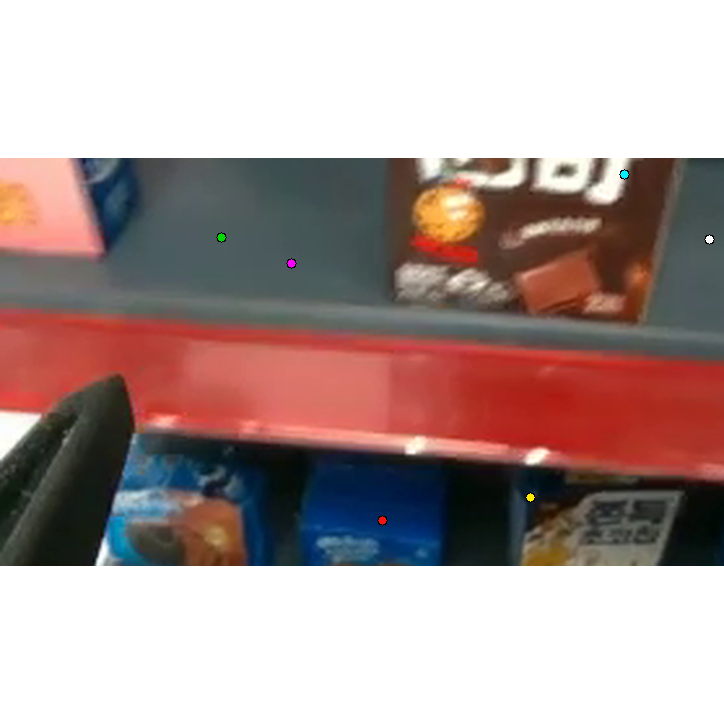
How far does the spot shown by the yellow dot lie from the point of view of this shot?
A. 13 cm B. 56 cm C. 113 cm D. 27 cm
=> B.
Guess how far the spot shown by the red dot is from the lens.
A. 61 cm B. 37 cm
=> A.
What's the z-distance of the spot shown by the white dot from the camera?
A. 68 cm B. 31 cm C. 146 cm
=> B.
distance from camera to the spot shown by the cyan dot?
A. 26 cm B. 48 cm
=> A.
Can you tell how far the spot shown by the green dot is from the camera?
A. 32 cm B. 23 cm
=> A.
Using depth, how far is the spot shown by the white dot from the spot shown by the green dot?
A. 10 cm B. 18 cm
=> B.
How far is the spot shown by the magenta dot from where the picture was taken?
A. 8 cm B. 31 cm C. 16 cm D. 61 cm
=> B.
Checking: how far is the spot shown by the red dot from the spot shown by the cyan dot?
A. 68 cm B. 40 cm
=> B.
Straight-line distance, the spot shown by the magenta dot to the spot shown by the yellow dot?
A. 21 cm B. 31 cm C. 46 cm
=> B.
